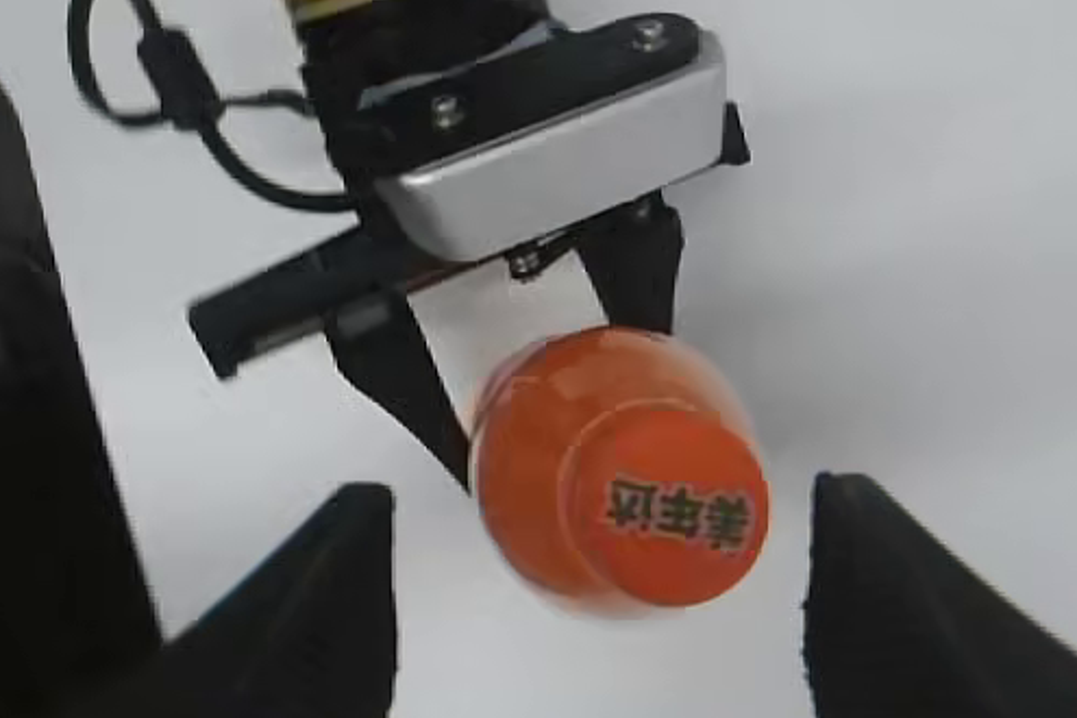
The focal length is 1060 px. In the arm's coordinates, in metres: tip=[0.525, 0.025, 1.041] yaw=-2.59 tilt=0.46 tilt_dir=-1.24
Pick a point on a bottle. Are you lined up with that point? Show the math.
Bottle: pixel (619, 484)
Spot straight below the gripper: (579, 513)
Error right in the picture ≈ 0.005 m
Error up in the picture ≈ 0.005 m
Picture right, in the arm's axes = (cos(yaw), sin(yaw)) = (cos(-2.59), sin(-2.59)) = (-0.852, -0.524)
Picture up, in the arm's axes = (-sin(yaw), cos(yaw)) = (0.524, -0.852)
Move = error right × picture right + error up × picture up = 0.005 × (-0.852, -0.524) + 0.005 × (0.524, -0.852) = (-0.002, -0.007) m
Goal = tip + move = (0.525, 0.025) + (-0.002, -0.007) = (0.523, 0.018) m
Distance to move = √((-0.002)² + (-0.007)²) = 0.007 m
Lined up (within 0.02 m)? 0.007 < 0.02, so yes
